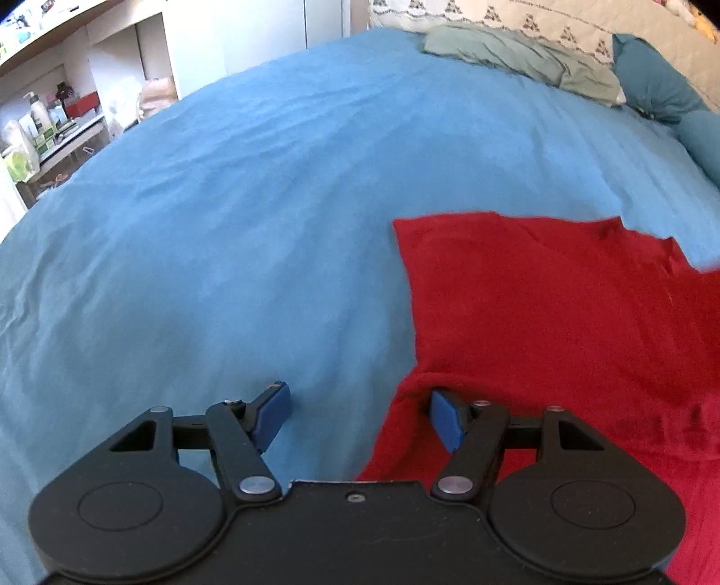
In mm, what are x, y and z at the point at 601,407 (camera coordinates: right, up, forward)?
(131, -51, 140)

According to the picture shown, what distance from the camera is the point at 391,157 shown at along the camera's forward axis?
29.4cm

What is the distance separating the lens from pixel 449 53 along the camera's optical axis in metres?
0.719

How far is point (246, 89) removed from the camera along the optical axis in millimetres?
439

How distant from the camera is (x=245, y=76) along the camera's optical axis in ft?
1.619

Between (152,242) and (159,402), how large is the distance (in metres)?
0.134

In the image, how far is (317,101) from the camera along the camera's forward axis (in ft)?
1.301

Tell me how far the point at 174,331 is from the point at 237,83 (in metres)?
0.530

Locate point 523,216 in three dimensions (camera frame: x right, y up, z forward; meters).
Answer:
(0.137, 0.081, 0.246)

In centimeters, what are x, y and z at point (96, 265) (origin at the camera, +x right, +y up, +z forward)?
(-20.7, 3.7, 20.1)

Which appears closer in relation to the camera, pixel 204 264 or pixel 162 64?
pixel 204 264

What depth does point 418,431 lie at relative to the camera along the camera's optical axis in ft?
0.457

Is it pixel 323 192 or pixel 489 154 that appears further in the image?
pixel 489 154

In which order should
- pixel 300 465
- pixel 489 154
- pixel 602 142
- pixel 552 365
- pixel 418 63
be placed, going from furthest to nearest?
pixel 418 63, pixel 602 142, pixel 489 154, pixel 552 365, pixel 300 465

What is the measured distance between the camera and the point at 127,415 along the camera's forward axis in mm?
139

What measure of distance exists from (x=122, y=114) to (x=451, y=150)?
925 mm

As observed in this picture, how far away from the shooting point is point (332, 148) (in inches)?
11.87

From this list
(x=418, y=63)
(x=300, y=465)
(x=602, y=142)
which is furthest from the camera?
(x=418, y=63)

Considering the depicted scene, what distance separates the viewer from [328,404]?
0.151 m

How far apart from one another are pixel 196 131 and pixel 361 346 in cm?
36.3

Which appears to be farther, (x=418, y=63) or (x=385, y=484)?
(x=418, y=63)

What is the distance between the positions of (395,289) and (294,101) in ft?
1.211

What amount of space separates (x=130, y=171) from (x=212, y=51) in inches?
24.13
